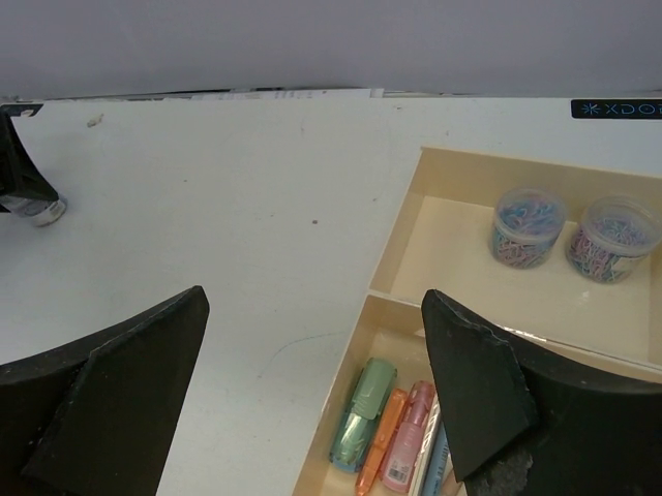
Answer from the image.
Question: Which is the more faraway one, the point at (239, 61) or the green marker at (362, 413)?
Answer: point at (239, 61)

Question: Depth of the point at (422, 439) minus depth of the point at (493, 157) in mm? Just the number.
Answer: -61

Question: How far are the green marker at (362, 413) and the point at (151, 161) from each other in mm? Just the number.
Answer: 472

